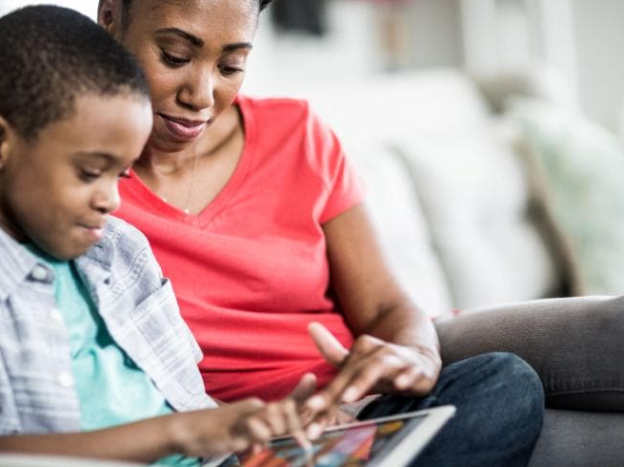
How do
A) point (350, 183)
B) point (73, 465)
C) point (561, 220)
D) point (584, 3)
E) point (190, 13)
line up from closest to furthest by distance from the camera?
point (73, 465)
point (190, 13)
point (350, 183)
point (561, 220)
point (584, 3)

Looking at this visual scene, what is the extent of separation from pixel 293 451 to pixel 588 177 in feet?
5.48

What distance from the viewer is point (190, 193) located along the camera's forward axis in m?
1.36

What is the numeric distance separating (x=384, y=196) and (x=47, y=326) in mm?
1254

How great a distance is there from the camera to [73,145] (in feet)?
3.08

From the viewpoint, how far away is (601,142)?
252 centimetres

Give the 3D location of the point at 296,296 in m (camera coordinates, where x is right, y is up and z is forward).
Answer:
(-0.02, -0.09, 1.36)

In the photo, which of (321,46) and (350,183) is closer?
(350,183)

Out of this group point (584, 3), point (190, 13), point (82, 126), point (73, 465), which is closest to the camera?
point (73, 465)

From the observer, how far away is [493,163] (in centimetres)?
246

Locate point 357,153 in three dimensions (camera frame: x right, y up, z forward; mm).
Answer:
(105, 184, 2192)

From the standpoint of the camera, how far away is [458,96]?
2.87 meters

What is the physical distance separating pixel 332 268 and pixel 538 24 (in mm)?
3394

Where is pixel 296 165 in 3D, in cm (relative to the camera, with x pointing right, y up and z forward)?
(-2, 10, 143)

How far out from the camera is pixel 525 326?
4.19 feet

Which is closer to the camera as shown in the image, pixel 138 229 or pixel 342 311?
pixel 138 229

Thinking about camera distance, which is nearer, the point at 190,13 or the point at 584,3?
the point at 190,13

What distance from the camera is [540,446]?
1.20 metres

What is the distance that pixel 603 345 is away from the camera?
47.4 inches

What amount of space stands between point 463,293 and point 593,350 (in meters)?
1.01

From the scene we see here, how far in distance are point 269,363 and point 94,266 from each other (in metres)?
0.36

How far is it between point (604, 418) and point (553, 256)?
1.34 metres

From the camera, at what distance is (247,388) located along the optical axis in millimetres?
1304
